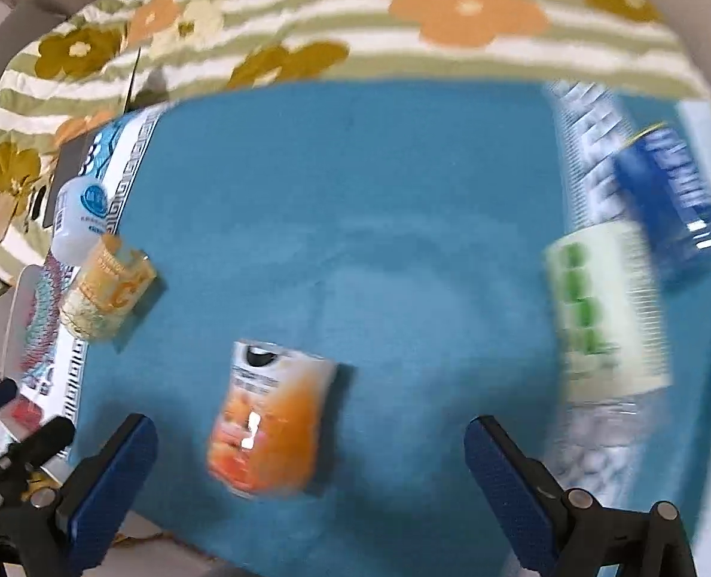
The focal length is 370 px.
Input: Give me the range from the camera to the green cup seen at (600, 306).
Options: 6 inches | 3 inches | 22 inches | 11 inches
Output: 6 inches
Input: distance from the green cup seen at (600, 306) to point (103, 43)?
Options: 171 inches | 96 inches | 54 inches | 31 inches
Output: 54 inches
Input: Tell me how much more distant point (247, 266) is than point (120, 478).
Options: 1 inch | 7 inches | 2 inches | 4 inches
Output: 7 inches
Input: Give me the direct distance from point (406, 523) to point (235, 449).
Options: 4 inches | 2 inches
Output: 4 inches
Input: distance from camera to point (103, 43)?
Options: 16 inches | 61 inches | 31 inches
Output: 31 inches
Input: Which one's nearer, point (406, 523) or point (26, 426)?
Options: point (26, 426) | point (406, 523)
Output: point (406, 523)
